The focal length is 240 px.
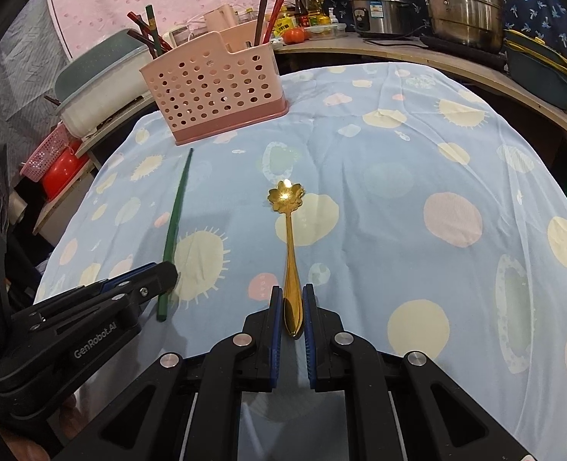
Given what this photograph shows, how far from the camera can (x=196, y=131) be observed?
0.317 m

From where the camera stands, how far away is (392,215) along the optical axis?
0.149m

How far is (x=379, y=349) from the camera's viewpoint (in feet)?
0.323

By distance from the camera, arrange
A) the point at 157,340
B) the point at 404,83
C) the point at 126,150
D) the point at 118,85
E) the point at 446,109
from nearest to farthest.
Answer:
the point at 157,340 → the point at 446,109 → the point at 404,83 → the point at 126,150 → the point at 118,85

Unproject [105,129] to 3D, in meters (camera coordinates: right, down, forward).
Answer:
(-0.534, -0.301, 0.510)

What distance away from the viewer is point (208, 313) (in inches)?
5.42

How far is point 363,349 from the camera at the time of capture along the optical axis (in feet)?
0.227

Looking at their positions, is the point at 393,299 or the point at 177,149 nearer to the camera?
the point at 393,299

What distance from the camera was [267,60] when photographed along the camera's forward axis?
9.53 inches

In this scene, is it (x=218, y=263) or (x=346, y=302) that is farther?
(x=218, y=263)

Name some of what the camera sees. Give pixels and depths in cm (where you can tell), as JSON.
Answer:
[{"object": "rice cooker", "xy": [379, 8]}, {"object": "chopstick", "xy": [175, 223], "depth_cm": 20.4}, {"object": "gold spoon", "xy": [289, 242], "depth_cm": 15.8}]

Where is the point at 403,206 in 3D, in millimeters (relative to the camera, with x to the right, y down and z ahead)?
(84, -17, 151)

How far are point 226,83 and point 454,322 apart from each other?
0.335 meters

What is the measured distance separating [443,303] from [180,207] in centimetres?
22.8

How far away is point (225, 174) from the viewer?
0.234 m

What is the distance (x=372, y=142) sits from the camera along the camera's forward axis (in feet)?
0.670

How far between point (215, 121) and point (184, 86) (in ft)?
0.234

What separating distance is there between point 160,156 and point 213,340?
31.4 cm
